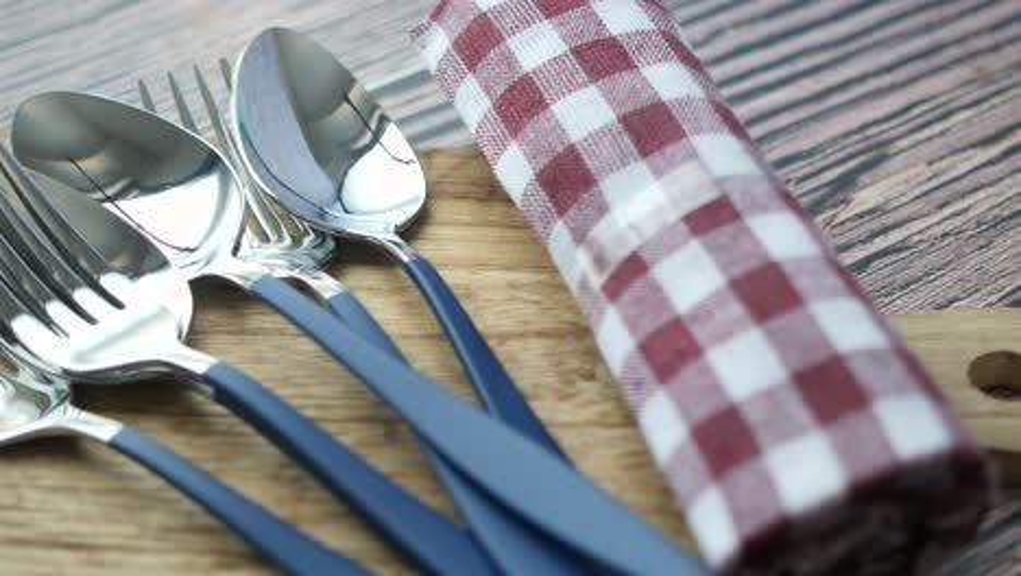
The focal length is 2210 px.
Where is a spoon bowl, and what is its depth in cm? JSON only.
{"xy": [136, 173], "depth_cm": 49.6}
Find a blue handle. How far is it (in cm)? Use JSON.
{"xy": [478, 356], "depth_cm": 45.0}
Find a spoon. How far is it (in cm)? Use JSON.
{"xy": [354, 186], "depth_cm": 49.1}
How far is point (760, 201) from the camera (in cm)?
44.1
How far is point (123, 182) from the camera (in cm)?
49.6
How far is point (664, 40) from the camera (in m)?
0.479
